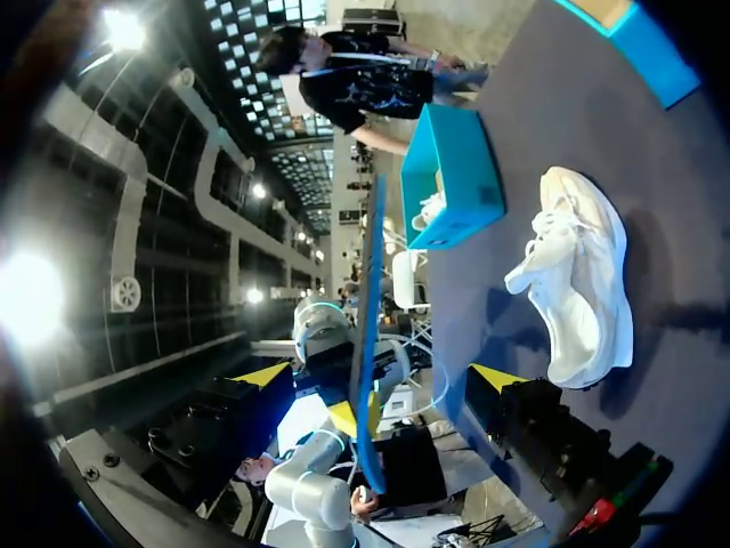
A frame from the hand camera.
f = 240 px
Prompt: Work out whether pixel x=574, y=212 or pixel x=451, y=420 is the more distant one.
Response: Pixel x=451, y=420.

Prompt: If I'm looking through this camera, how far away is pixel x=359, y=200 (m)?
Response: 7.14 m.

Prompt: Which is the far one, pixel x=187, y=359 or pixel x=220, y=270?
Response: Pixel x=220, y=270.

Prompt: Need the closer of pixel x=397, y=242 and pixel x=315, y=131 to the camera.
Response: Pixel x=397, y=242.

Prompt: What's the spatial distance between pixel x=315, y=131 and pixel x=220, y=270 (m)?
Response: 5.01 m.

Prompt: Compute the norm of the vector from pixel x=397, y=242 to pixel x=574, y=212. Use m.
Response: 2.68 m.

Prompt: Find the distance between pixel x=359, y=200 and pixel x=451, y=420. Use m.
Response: 7.11 m.

